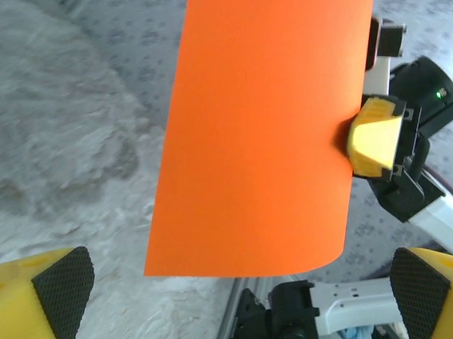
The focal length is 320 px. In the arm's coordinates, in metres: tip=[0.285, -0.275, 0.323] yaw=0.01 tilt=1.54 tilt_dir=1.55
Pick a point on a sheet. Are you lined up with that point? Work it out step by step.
Sheet: at (257, 114)
Where the gripper would land, going straight down: below the picture
Error right in the picture ≈ -0.006 m
Error up in the picture ≈ 0.079 m
Picture right, in the arm's axes = (cos(yaw), sin(yaw)) = (cos(0.01), sin(0.01)) = (1.000, 0.010)
Picture up, in the arm's axes = (-sin(yaw), cos(yaw)) = (-0.010, 1.000)
Move = error right * picture right + error up * picture up = -0.006 * (1.000, 0.010) + 0.079 * (-0.010, 1.000) = (-0.007, 0.079) m
New position = tip + move = (0.285, -0.275) + (-0.007, 0.079) = (0.278, -0.196) m
Distance to move = sqrt((-0.007)^2 + 0.079^2) = 0.079 m
Lined up (within 0.02 m)? 0.079 >= 0.02, so no
